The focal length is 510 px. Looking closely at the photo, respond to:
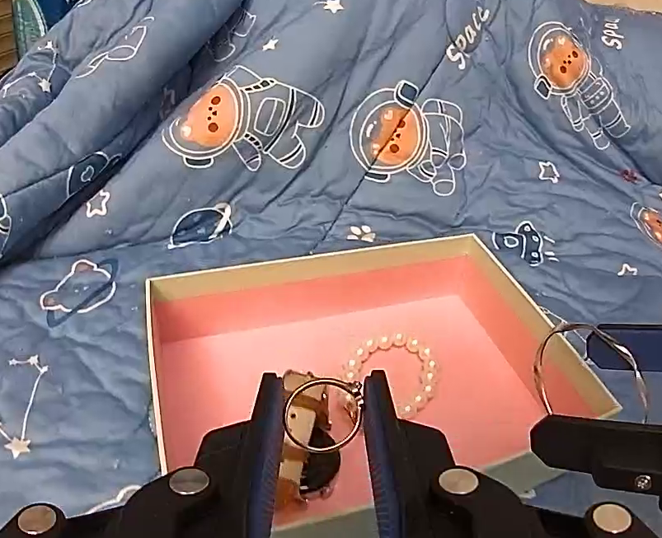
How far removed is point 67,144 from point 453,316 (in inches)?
11.11

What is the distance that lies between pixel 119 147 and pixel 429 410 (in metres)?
0.275

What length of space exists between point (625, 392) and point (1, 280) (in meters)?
0.414

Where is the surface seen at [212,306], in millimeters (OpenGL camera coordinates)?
(-67, -21, -278)

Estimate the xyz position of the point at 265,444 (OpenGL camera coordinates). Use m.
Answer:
(-0.013, -0.035, -0.096)

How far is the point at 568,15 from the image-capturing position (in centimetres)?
41.3

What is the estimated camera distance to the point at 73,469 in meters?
0.202

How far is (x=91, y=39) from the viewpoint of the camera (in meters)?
0.381

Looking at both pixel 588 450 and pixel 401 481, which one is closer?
pixel 401 481

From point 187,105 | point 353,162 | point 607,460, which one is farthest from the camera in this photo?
point 353,162

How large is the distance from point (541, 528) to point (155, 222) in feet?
1.084

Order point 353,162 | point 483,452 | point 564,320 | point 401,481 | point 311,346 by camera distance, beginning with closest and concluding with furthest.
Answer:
point 401,481
point 483,452
point 311,346
point 564,320
point 353,162

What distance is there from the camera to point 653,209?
456mm

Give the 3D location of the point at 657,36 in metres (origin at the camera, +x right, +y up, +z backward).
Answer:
(0.383, 0.269, -0.455)

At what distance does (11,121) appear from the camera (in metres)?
0.322

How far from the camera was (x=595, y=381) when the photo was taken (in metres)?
0.215

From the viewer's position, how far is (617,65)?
44.7 cm

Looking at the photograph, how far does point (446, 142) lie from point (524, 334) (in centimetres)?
19.3

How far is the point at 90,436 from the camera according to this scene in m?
0.219

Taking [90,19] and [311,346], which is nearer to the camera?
[311,346]

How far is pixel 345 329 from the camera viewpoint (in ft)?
0.998

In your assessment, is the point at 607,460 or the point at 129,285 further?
the point at 129,285
